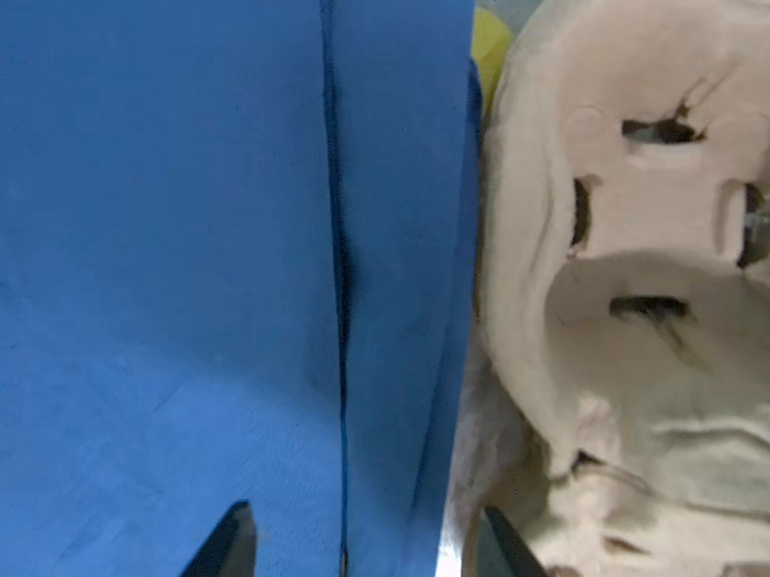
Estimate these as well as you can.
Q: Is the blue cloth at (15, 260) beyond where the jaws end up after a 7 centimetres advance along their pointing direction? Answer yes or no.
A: No.
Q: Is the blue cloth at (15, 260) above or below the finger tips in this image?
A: In the image, the blue cloth at (15, 260) is above the finger tips.
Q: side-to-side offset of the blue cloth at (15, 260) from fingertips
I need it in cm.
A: Around 9.6 centimetres to the left.
